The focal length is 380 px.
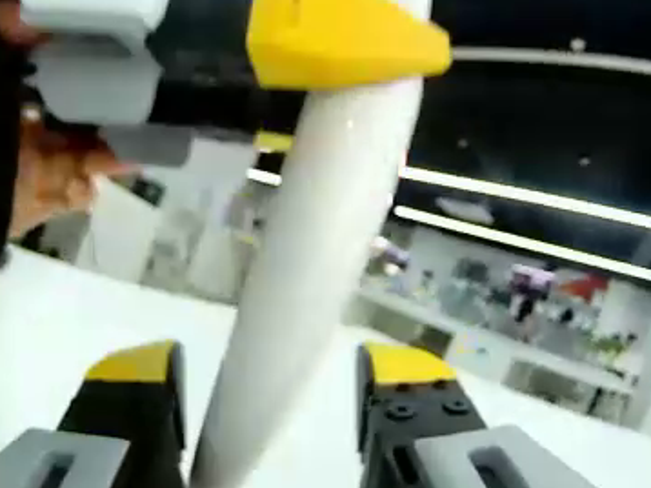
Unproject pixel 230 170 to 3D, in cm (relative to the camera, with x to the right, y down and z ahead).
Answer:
(-113.7, -87.1, 445.4)

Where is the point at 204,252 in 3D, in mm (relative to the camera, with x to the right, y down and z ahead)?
(-1116, 93, 3480)

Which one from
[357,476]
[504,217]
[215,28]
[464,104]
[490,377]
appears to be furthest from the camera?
[504,217]

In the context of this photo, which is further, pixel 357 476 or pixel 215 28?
pixel 357 476

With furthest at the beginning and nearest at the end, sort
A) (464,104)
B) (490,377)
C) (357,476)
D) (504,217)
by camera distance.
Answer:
(504,217), (464,104), (490,377), (357,476)

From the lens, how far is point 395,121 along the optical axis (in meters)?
0.079

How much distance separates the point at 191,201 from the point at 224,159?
64.9cm

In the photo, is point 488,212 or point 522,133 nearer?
point 522,133

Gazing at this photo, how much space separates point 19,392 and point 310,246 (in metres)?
0.232

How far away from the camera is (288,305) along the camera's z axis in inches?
2.99

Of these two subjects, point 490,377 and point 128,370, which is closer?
point 128,370

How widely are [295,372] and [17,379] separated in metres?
0.230

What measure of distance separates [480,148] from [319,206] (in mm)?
4389

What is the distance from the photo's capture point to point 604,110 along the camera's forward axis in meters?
2.413

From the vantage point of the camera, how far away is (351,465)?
29.2 cm

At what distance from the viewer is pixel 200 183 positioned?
4.324 meters

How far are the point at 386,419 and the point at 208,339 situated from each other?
0.436 meters

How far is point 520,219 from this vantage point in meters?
4.753

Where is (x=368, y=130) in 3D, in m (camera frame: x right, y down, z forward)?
(0.009, -0.023, 0.077)

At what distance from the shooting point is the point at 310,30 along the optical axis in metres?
0.071

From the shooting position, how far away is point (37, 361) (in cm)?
22.0

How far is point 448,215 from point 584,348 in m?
2.705

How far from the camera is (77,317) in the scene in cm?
33.0
